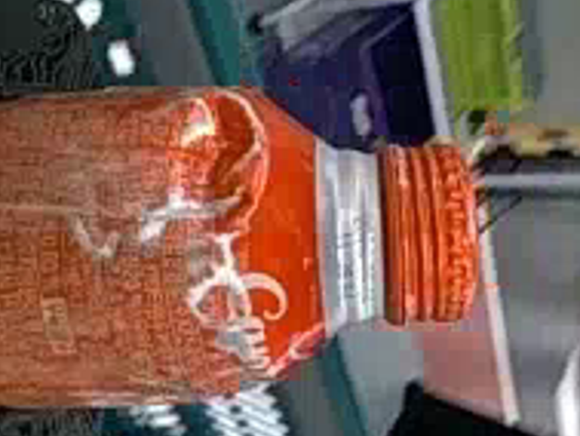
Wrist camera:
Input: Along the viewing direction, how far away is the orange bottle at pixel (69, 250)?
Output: The depth is 132 millimetres.
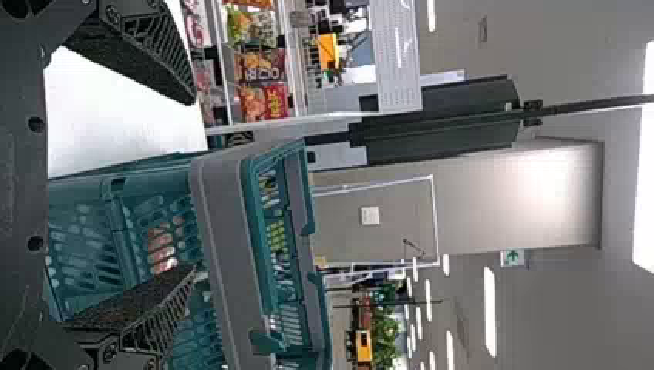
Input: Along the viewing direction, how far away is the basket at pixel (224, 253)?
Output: The depth is 313 millimetres.
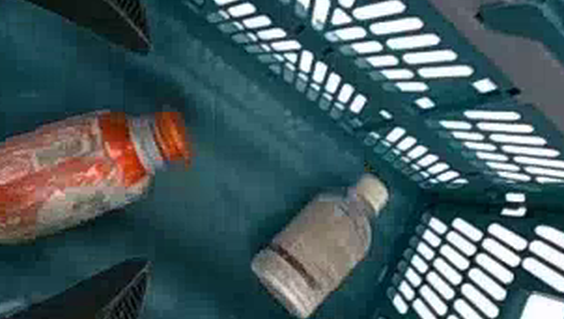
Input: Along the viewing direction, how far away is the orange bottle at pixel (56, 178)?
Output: The depth is 251 millimetres.
